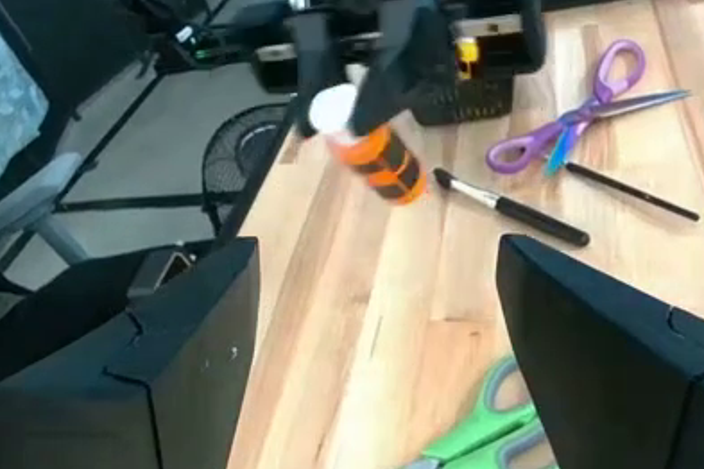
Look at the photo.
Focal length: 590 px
fingertip approach distance the purple scissors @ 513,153 (centimetres):
36.8
the basket @ 470,101 depth estimate (centimetres):
52.5
the bottle from gripper fingertips (centimetres):
20.4
lateral correction for the basket @ 470,101:
right
required lateral move for the purple scissors:
right
